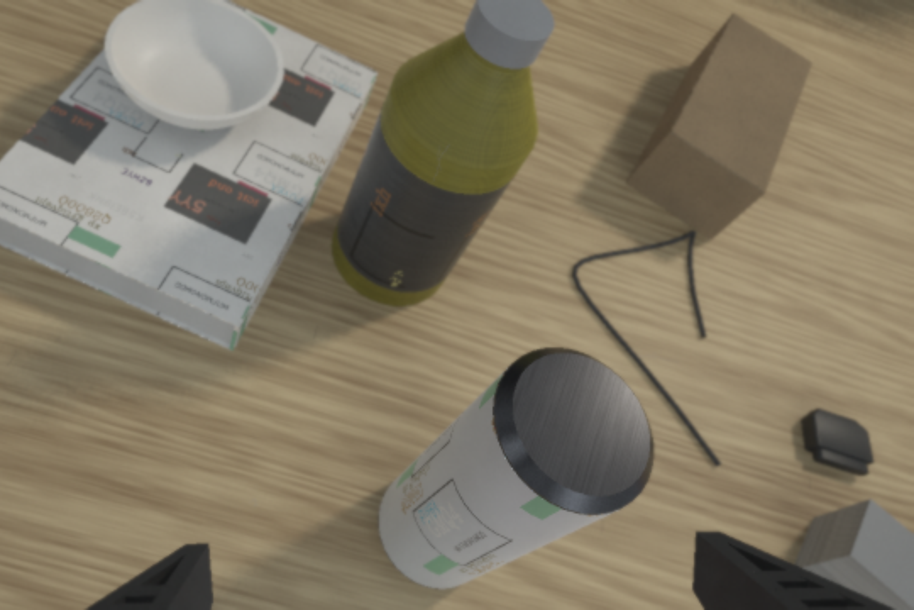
How far must I push the gripper forward so the fingertips line up with the book seen at (175, 188)? Answer in a sentence.
Answer: The book seen at (175, 188) lies ahead of the gripper tips, along the gripper axis, by 0.249 m.
By how much, and which way, is the book seen at (175, 188) off to the side of the gripper? Answer in a sentence.
Answer: Measured sideways from the fingers, the position of the book seen at (175, 188) is 0.109 m left.
What's the distance between the gripper's fingertips and the box seen at (723, 129)? Reply in plain English.
Answer: Straight-line range from the fingertips to the box seen at (723, 129): 0.421 m.
Does reaching the can seen at (518, 470) mean moving the hand left or right? Answer in a sentence.
Answer: Measured against the claw, the can seen at (518, 470) lies right.
